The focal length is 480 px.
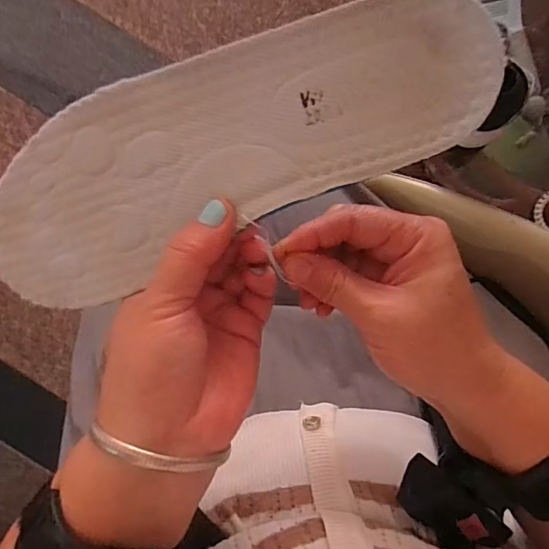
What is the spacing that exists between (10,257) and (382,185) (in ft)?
1.184

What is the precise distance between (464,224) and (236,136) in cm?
33.0

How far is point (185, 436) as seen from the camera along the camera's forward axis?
7.95 inches

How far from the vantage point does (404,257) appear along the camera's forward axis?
0.226m

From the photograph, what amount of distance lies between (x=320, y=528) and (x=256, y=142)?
0.191 m

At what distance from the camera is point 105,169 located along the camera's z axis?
0.747 feet

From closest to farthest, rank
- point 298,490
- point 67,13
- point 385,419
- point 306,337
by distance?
point 298,490, point 385,419, point 306,337, point 67,13

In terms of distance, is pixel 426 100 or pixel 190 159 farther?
pixel 190 159

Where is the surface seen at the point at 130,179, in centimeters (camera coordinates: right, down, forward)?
(-6.5, -4.2, 22.5)

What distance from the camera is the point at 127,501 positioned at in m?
0.201

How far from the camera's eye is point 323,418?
31.2 centimetres

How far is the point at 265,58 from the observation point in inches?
8.17

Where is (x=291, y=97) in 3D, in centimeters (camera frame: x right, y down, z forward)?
(0.7, -7.4, 20.8)

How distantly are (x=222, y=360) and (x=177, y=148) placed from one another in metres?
0.098

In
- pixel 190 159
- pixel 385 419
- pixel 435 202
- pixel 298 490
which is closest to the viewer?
pixel 190 159

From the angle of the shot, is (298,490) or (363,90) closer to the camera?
(363,90)

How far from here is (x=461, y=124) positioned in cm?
19.3

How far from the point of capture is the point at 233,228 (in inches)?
8.53

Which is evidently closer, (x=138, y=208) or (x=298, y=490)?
(x=138, y=208)

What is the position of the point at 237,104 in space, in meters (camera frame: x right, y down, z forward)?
(-0.016, -0.072, 0.214)

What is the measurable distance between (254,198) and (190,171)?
3.1 centimetres

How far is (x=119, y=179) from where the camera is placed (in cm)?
22.7

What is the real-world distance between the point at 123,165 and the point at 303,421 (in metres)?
0.189
